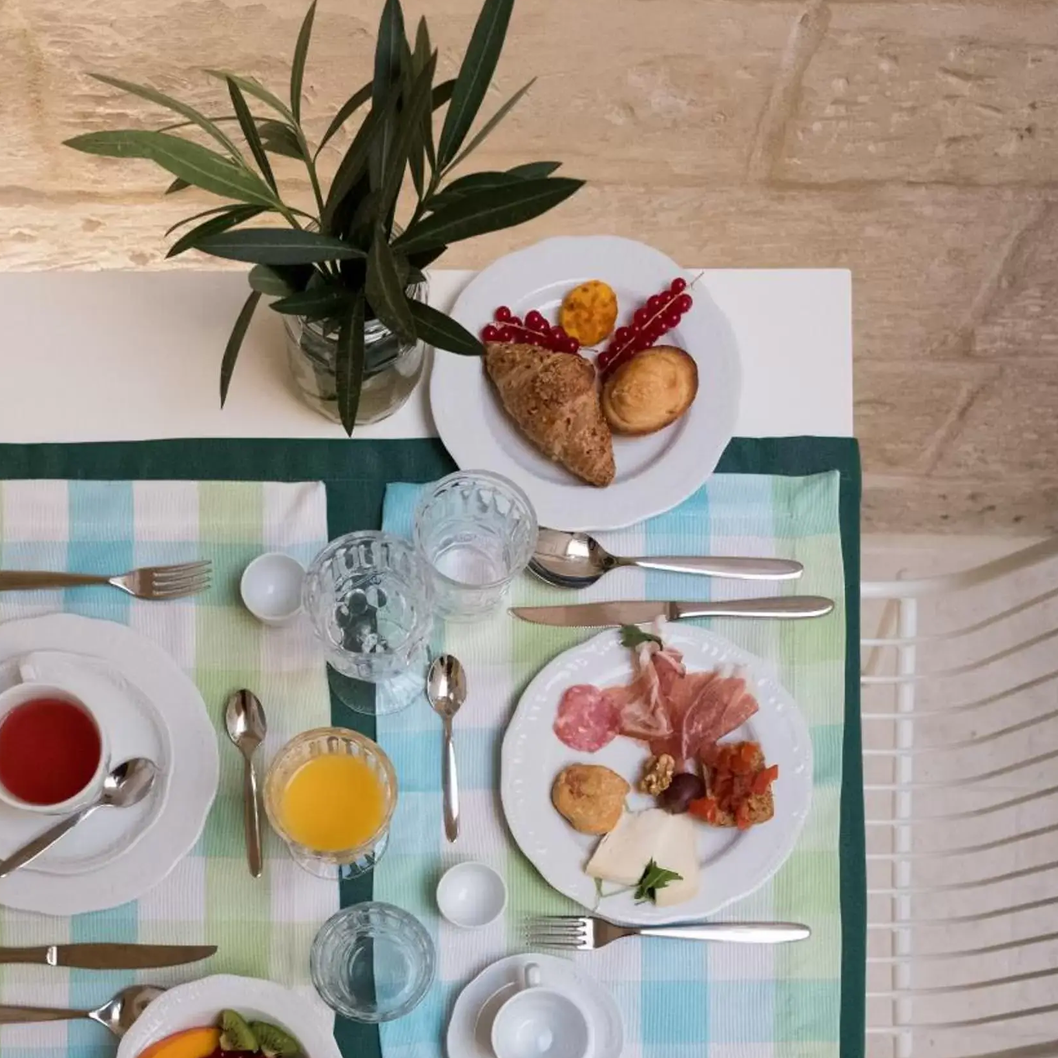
Query: Please work out how wide the white round plate at <632, 457> is. Report lengths in cm. Reply in plain English.
Result: I'd put it at 21.4 cm.
